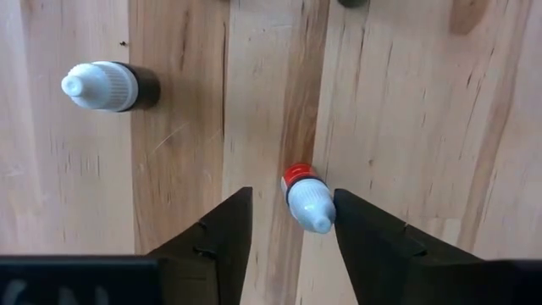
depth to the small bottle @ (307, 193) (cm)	10.2
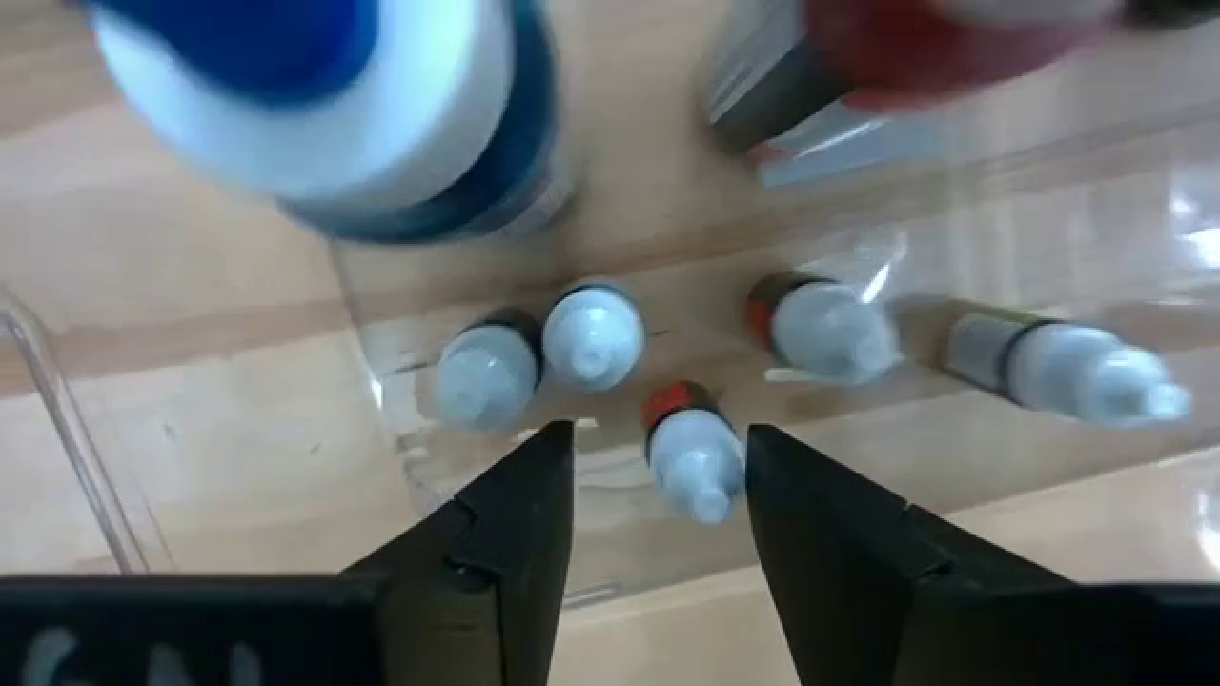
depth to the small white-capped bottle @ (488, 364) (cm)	10.4
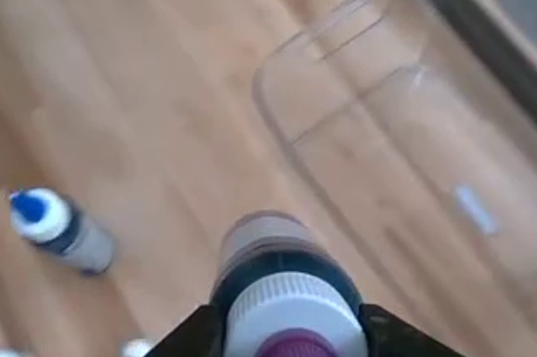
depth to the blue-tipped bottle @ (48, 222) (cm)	29.6
